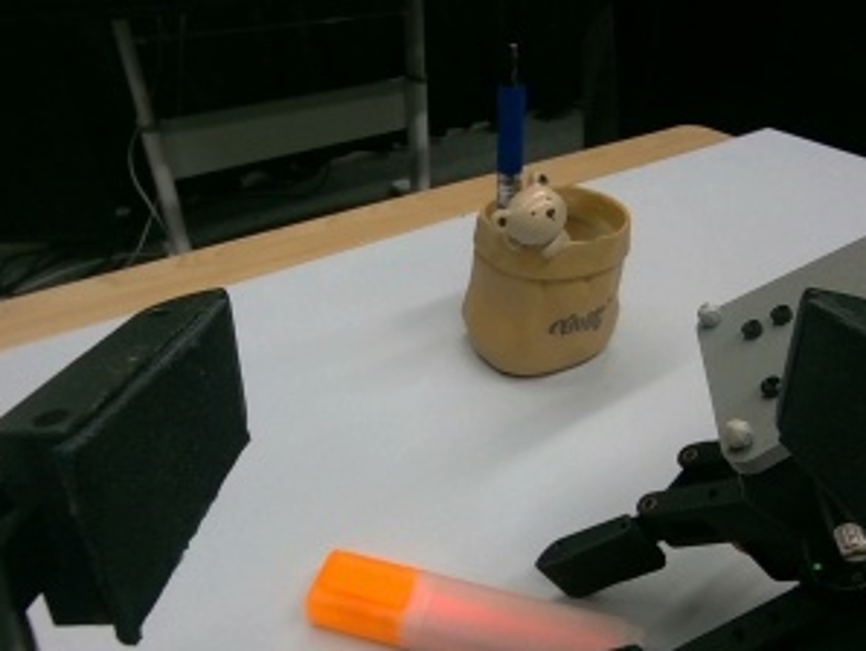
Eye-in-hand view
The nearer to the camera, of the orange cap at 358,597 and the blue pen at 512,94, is the orange cap.
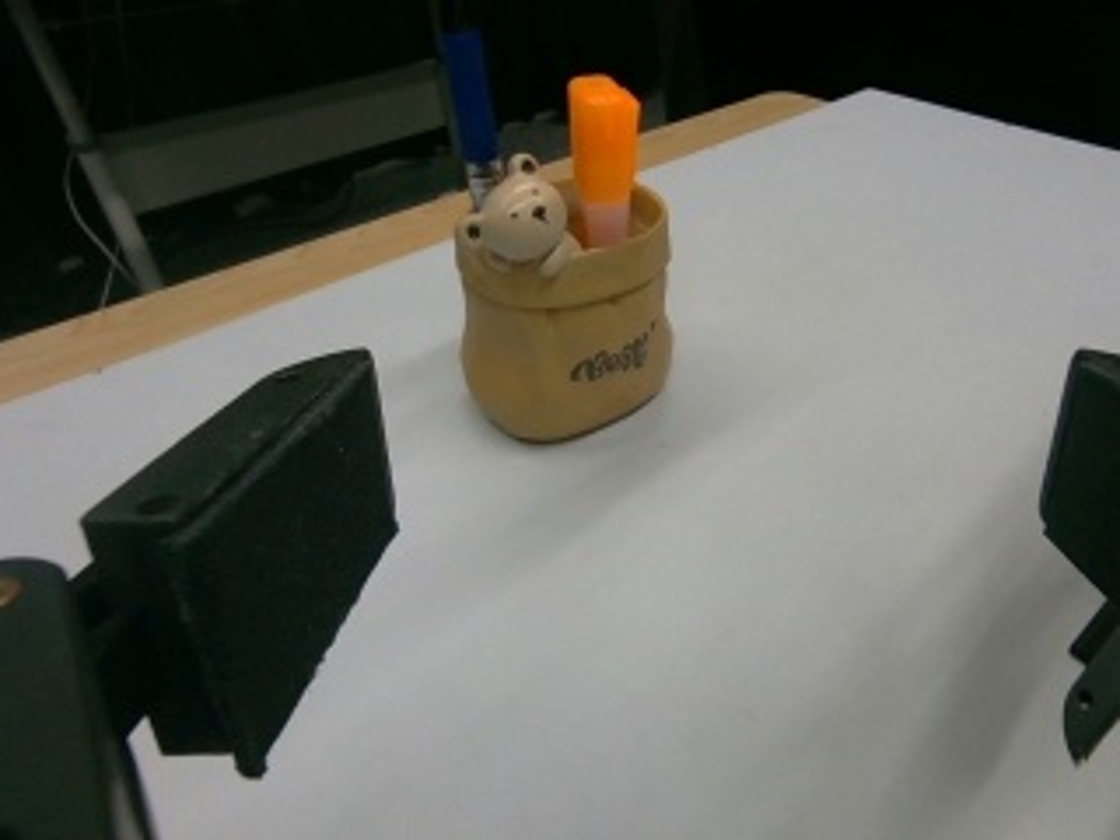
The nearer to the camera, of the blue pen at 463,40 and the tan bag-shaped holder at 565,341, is the blue pen.
